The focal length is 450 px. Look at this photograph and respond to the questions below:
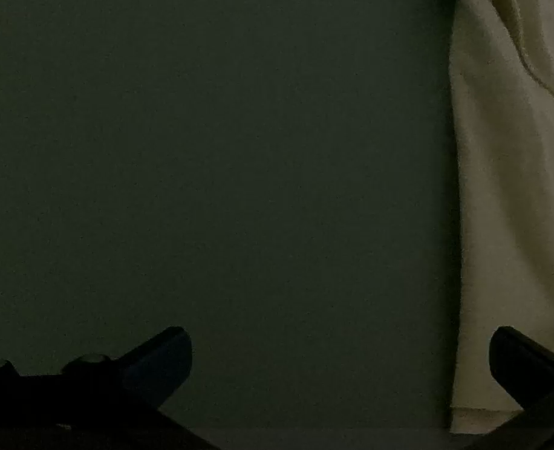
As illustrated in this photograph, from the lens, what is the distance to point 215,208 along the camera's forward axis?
0.692 ft

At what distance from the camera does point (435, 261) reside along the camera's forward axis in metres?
0.225

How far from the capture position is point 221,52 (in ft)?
0.780

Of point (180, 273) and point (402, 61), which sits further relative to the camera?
point (402, 61)

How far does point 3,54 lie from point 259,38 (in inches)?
6.02

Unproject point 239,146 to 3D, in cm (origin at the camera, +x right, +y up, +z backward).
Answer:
(-1.9, 3.9, -22.3)

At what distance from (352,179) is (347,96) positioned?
0.051 meters

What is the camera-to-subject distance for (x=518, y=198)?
24.0 centimetres

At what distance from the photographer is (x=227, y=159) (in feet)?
0.720

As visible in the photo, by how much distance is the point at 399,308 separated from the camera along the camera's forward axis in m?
0.213

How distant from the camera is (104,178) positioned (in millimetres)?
204

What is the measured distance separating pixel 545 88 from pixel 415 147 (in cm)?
14.4

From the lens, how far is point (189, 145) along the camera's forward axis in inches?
8.57

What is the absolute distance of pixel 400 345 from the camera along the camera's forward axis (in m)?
0.207

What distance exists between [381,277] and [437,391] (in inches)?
2.56

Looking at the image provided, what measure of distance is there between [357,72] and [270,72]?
0.173ft

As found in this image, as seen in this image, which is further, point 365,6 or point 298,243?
point 365,6

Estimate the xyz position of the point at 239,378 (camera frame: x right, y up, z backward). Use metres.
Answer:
(-0.018, -0.067, -0.189)

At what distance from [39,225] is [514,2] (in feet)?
1.206

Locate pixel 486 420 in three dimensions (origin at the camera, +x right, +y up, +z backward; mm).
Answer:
(103, -102, -196)
